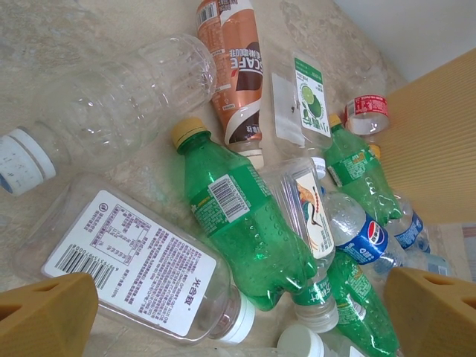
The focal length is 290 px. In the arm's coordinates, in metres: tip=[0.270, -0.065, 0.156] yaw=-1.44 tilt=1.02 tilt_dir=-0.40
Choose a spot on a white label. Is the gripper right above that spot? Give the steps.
White label: pixel (149, 274)
Going straight down, the gripper lands at: (127, 284)
Gap right in the picture ≈ 0.013 m
Gap up in the picture ≈ 0.006 m
Picture right, in the arm's axes = (cos(yaw), sin(yaw)) = (cos(-1.44), sin(-1.44)) = (0.130, -0.991)
Picture up, in the arm's axes = (-sin(yaw), cos(yaw)) = (0.991, 0.130)
Move = gap right × picture right + gap up × picture up = 0.013 × (0.130, -0.991) + 0.006 × (0.991, 0.130) = (0.008, -0.012) m
Target = tip + move = (0.270, -0.065) + (0.008, -0.012) = (0.278, -0.077) m
Length of the move = √(0.008² + (-0.012)²) = 0.014 m
Lined up (within 0.02 m)? 0.014 < 0.02, so yes
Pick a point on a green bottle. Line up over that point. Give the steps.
Green bottle: pixel (236, 211)
Going straight down, the gripper lands at: (127, 284)
Gap right in the picture ≈ 0.063 m
Gap up in the picture ≈ 0.049 m
Picture right, in the arm's axes = (cos(yaw), sin(yaw)) = (cos(-1.44), sin(-1.44)) = (0.130, -0.991)
Picture up, in the arm's axes = (-sin(yaw), cos(yaw)) = (0.991, 0.130)
Move = gap right × picture right + gap up × picture up = 0.063 × (0.130, -0.991) + 0.049 × (0.991, 0.130) = (0.057, -0.056) m
Target = tip + move = (0.270, -0.065) + (0.057, -0.056) = (0.327, -0.121) m
Length of the move = √(0.057² + (-0.056)²) = 0.080 m
Already lined up (within 0.02 m)? 0.080 ≥ 0.02, so no
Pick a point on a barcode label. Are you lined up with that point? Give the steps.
Barcode label: pixel (224, 190)
Going straight down, the gripper lands at: (127, 284)
Gap right in the picture ≈ 0.055 m
Gap up in the picture ≈ 0.064 m
Picture right, in the arm's axes = (cos(yaw), sin(yaw)) = (cos(-1.44), sin(-1.44)) = (0.130, -0.991)
Picture up, in the arm's axes = (-sin(yaw), cos(yaw)) = (0.991, 0.130)
Move = gap right × picture right + gap up × picture up = 0.055 × (0.130, -0.991) + 0.064 × (0.991, 0.130) = (0.071, -0.046) m
Target = tip + move = (0.270, -0.065) + (0.071, -0.046) = (0.341, -0.111) m
Length of the move = √(0.071² + (-0.046)²) = 0.085 m
Lined up (within 0.02 m)? 0.085 ≥ 0.02, so no
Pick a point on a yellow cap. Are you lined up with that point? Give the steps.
Yellow cap: pixel (192, 126)
Going straight down, the gripper lands at: (127, 284)
Gap right in the picture ≈ 0.039 m
Gap up in the picture ≈ 0.123 m
Picture right, in the arm's axes = (cos(yaw), sin(yaw)) = (cos(-1.44), sin(-1.44)) = (0.130, -0.991)
Picture up, in the arm's axes = (-sin(yaw), cos(yaw)) = (0.991, 0.130)
Move = gap right × picture right + gap up × picture up = 0.039 × (0.130, -0.991) + 0.123 × (0.991, 0.130) = (0.127, -0.023) m
Target = tip + move = (0.270, -0.065) + (0.127, -0.023) = (0.397, -0.088) m
Length of the move = √(0.127² + (-0.023)²) = 0.129 m
Lined up (within 0.02 m)? 0.129 ≥ 0.02, so no
